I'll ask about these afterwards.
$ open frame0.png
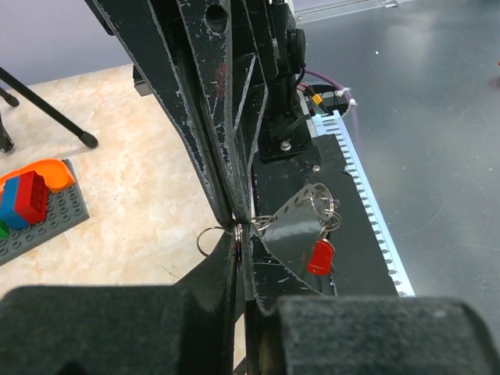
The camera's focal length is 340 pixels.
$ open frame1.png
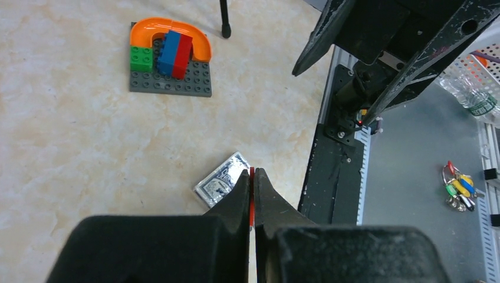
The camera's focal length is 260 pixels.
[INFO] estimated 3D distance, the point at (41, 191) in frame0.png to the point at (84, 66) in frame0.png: 400 millimetres.
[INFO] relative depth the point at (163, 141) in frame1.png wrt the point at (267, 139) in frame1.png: -73 millimetres.
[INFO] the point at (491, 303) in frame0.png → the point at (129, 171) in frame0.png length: 431 millimetres.
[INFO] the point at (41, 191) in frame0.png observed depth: 429 millimetres.
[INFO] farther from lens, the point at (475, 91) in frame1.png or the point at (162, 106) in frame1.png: The point at (475, 91) in frame1.png.
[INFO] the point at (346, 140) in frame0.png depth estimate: 434 millimetres.
